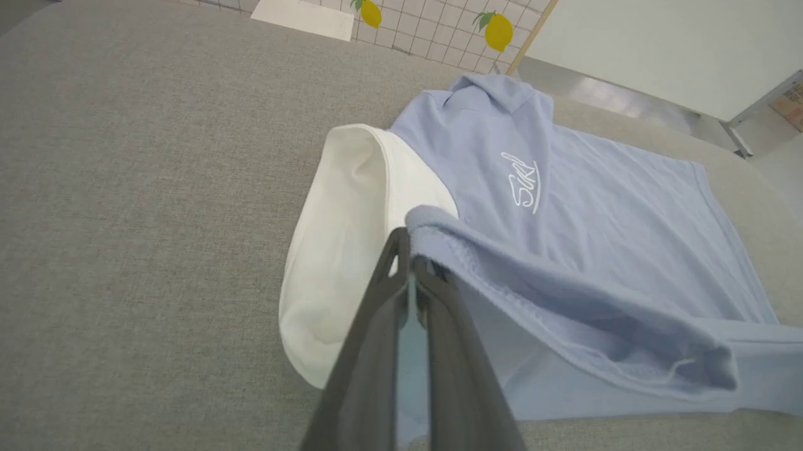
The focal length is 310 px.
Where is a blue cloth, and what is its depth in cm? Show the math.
Location: (592, 251)
Endpoints: (475, 75), (682, 412)
Apparent size = √((682 - 475)² + (412 - 75)²) = 395 px
Real size ≈ 34.2 cm
Distance from the camera = focal length × real size / apparent size = 310 × 34.2 / 395 = 26.8 cm
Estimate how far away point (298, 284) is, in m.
0.178
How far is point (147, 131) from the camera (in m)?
0.223
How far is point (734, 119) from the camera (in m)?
1.273
